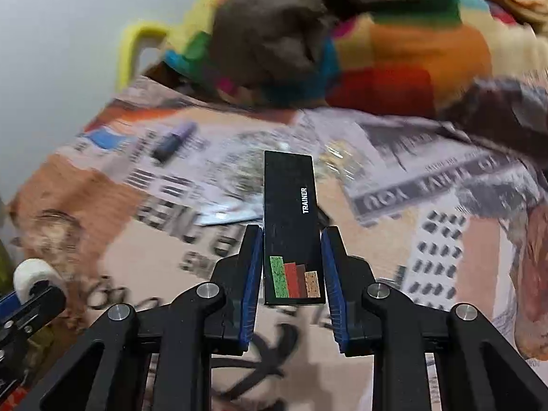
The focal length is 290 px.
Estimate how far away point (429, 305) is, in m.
0.195
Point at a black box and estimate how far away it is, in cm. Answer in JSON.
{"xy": [292, 264], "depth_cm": 11.1}
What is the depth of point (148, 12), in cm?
117.3
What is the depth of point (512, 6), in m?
0.366
